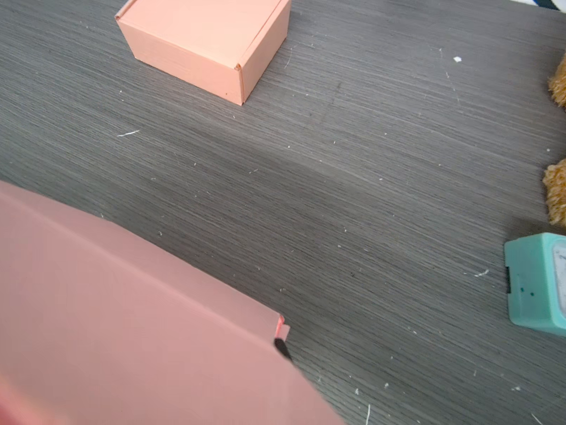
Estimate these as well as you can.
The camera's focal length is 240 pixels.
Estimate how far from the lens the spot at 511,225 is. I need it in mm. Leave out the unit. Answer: 222
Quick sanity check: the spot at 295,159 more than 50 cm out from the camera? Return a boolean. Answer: false
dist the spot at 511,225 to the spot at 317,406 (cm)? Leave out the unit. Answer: 22.5
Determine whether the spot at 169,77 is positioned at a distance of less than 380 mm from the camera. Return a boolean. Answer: true
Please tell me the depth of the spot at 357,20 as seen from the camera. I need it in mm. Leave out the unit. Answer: 294
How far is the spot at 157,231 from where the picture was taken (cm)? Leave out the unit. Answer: 20.3
